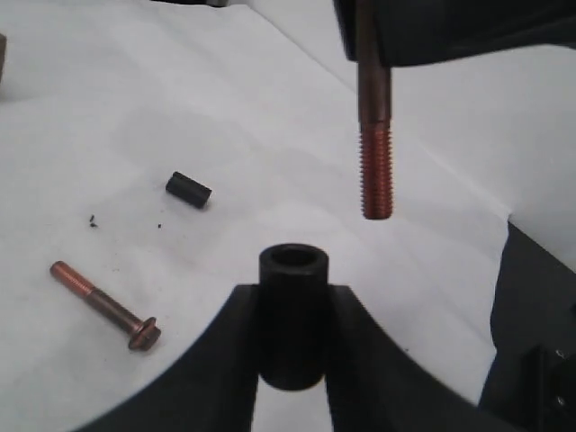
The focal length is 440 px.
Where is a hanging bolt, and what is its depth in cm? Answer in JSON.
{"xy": [375, 153], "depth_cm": 15.9}
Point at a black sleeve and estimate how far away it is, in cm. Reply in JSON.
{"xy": [294, 298], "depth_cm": 10.2}
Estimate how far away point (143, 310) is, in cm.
26.5
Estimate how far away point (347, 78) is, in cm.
74.8
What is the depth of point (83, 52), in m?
0.44
